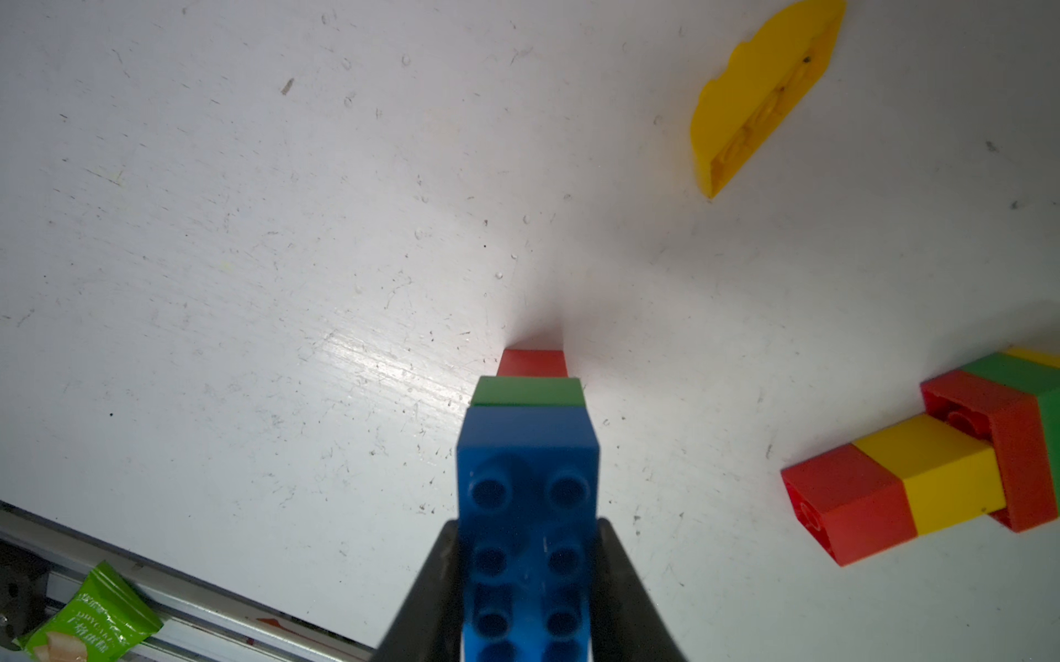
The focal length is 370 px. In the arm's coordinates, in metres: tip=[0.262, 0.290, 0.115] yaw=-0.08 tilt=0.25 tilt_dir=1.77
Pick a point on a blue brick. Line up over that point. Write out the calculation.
Blue brick: at (528, 458)
Going straight down, the gripper lands at: (529, 539)
Error right in the image ~ 0.000 m
Error up in the image ~ 0.027 m
Image right, in the arm's axes = (cos(yaw), sin(yaw)) = (cos(-0.08), sin(-0.08)) = (0.997, -0.080)
Image up, in the arm's axes = (-sin(yaw), cos(yaw)) = (0.080, 0.997)
Move = error right * image right + error up * image up = 0.000 * (0.997, -0.080) + 0.027 * (0.080, 0.997) = (0.002, 0.027) m
Goal = tip + move = (0.262, 0.290) + (0.002, 0.027) = (0.264, 0.317) m
Length of the move = sqrt(0.002**2 + 0.027**2) = 0.027 m
Lined up before the move (within 0.02 m)? 0.027 >= 0.02, so no
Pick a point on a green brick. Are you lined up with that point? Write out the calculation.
Green brick: at (528, 391)
Going straight down, the gripper lands at: (529, 539)
Error right in the image ~ -0.002 m
Error up in the image ~ 0.030 m
Image right, in the arm's axes = (cos(yaw), sin(yaw)) = (cos(-0.08), sin(-0.08)) = (0.997, -0.080)
Image up, in the arm's axes = (-sin(yaw), cos(yaw)) = (0.080, 0.997)
Move = error right * image right + error up * image up = -0.002 * (0.997, -0.080) + 0.030 * (0.080, 0.997) = (0.000, 0.030) m
Goal = tip + move = (0.262, 0.290) + (0.000, 0.030) = (0.262, 0.320) m
Length of the move = sqrt(0.000**2 + 0.030**2) = 0.030 m
Lined up (within 0.02 m)? 0.030 >= 0.02, so no
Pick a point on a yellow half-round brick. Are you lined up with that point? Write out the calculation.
Yellow half-round brick: at (763, 103)
Going straight down, the gripper lands at: (529, 539)
Error right in the image ~ 0.080 m
Error up in the image ~ 0.115 m
Image right, in the arm's axes = (cos(yaw), sin(yaw)) = (cos(-0.08), sin(-0.08)) = (0.997, -0.080)
Image up, in the arm's axes = (-sin(yaw), cos(yaw)) = (0.080, 0.997)
Move = error right * image right + error up * image up = 0.080 * (0.997, -0.080) + 0.115 * (0.080, 0.997) = (0.089, 0.108) m
Goal = tip + move = (0.262, 0.290) + (0.089, 0.108) = (0.351, 0.398) m
Length of the move = sqrt(0.089**2 + 0.108**2) = 0.140 m
Lined up (within 0.02 m)? 0.140 >= 0.02, so no
